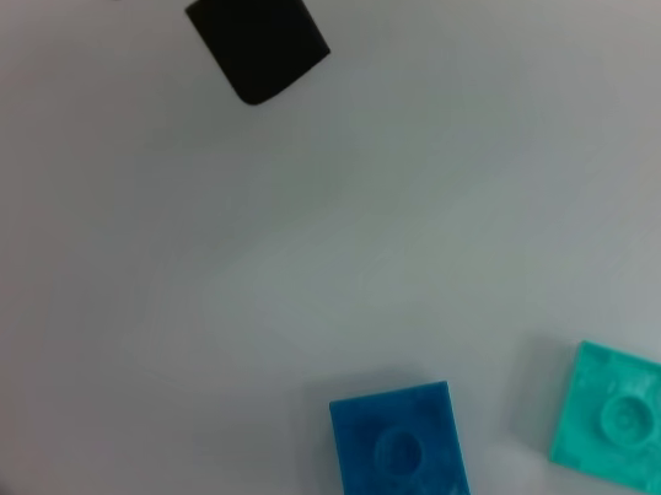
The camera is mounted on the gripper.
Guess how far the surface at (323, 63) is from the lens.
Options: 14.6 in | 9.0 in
9.0 in

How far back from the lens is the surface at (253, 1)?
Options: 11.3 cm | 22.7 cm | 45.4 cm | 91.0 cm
11.3 cm

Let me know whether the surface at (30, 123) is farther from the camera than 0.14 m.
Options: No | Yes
Yes

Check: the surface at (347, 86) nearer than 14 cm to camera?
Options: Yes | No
No

